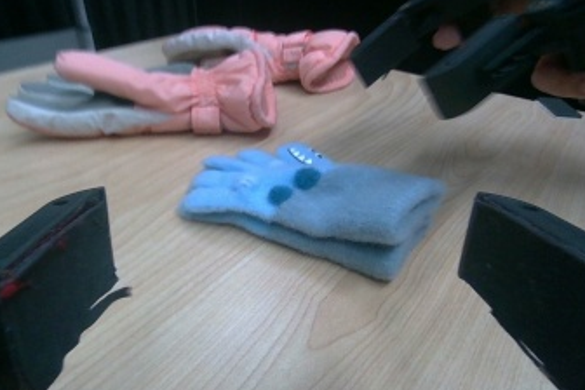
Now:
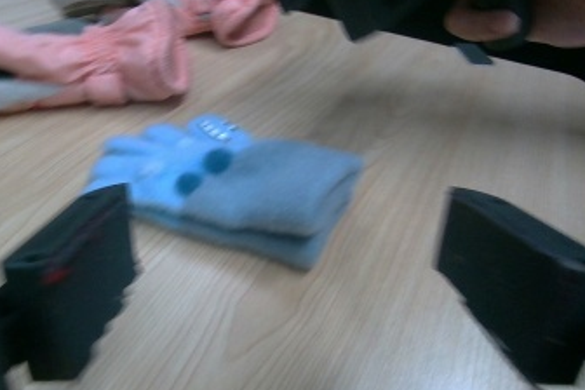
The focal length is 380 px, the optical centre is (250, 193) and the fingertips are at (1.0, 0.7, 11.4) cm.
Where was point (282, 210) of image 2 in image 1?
[368, 219]
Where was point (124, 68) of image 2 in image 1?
[224, 102]
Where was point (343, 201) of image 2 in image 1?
[424, 223]
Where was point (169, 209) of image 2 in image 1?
[261, 215]
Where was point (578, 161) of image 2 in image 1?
out of view
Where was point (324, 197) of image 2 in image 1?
[407, 212]
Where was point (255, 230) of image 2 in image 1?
[339, 238]
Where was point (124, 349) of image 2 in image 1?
[214, 330]
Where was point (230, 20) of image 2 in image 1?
[315, 68]
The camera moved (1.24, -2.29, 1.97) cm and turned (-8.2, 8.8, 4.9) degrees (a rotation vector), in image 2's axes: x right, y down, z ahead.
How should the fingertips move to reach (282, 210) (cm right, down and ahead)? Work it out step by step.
In image 1: (368, 219)
Lens distortion: small
Without the rotation = (368, 219) rotated by (8.2, -8.8, -4.9) degrees = (306, 157)
Disparity in y = 157 - 210 = -53 px
Pixels from centre = 157 - 193 = -36 px
Depth = (focal length * move down - pixels from centre * move ahead) / disparity = (380 * (-2.29) - (-36) * 1.97) / (-53) = (-870.2 - (-70.92)) / (-53) = -799.28 / (-53) = 15.1 cm
Right of the camera = (x - centre x) * depth / focal length = (282 - 250) * 15.1 / 380 = 1.3 cm
Down from the camera = (y - centre y) * depth / focal length = (210 - 193) * 15.1 / 380 = 0.7 cm
Offset = (right, down, depth) - fingertips = (1.3, 0.7, 15.1) - (1.0, 0.7, 11.4) = (0.3, 0.0, 3.7) cm
Between the fingers? no
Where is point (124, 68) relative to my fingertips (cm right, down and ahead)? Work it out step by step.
In image 1: (224, 102)
Lens distortion: small
Without the rotation = (224, 102) rotated by (8.2, -8.8, -4.9) degrees = (151, 44)
Disparity in x = 151 - 124 = 27 px
Pixels from centre = 151 - 250 = -99 px
Depth = (focal length * move right - pixels from centre * move ahead) / disparity = (380 * 1.24 - (-99) * 1.97) / 27 = (471.2 - (-195.03)) / 27 = 666.23 / 27 = 24.7 cm
Right of the camera = (x - centre x) * depth / focal length = (124 - 250) * 24.7 / 380 = -8.2 cm
Down from the camera = (y - centre y) * depth / focal length = (68 - 193) * 24.7 / 380 = -8.1 cm
Offset = (right, down, depth) - fingertips = (-8.2, -8.1, 24.7) - (1.0, 0.7, 11.4) = (-9.2, -8.8, 13.3) cm
Between the fingers? no
